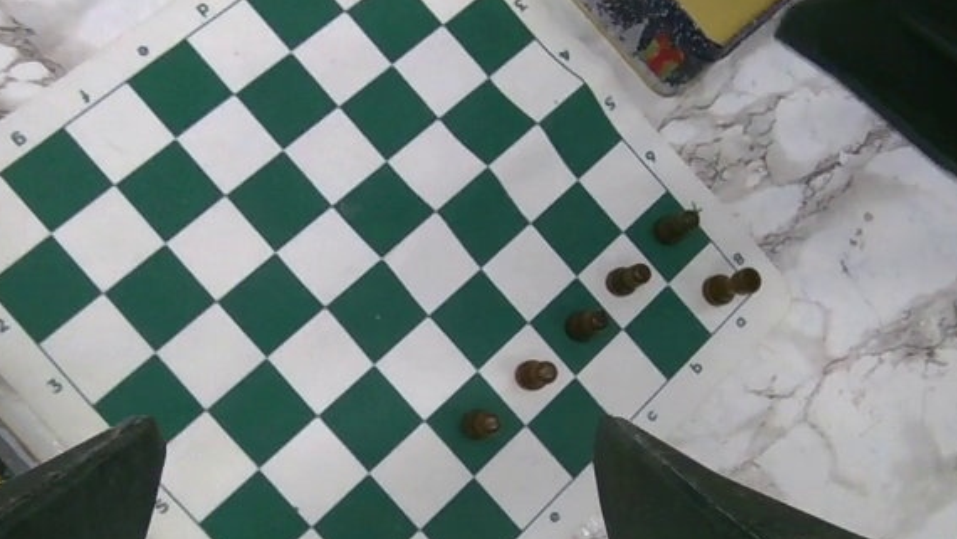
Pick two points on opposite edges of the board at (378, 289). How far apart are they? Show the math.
Physical size ≈ 33.1 cm
Opposite edges: (140, 28), (586, 516)
Apparent size = sqrt((586 - 140)^2 + (516 - 28)^2) = 661 px
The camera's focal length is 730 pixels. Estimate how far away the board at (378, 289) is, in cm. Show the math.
Distance = focal length * physical size / apparent size = 730 * 33.1 / 661 = 36.6 cm
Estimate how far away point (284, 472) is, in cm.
34.5
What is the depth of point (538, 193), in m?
0.38
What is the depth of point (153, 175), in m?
0.35
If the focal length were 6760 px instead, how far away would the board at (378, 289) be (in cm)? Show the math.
Distance = focal length * physical size / apparent size = 6760 * 33.1 / 661 = 338.5 cm
